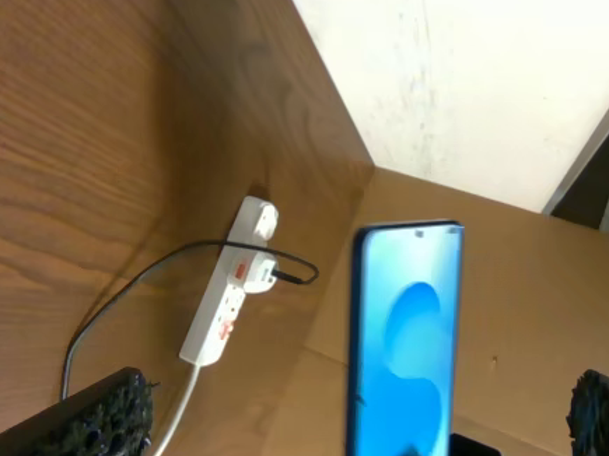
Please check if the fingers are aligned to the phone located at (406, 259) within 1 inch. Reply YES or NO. NO
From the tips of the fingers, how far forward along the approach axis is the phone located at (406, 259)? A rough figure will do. 0.11 meters
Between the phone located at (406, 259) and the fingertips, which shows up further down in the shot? the fingertips
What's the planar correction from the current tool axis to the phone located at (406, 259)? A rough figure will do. right: 0.02 meters and down: 0.03 meters
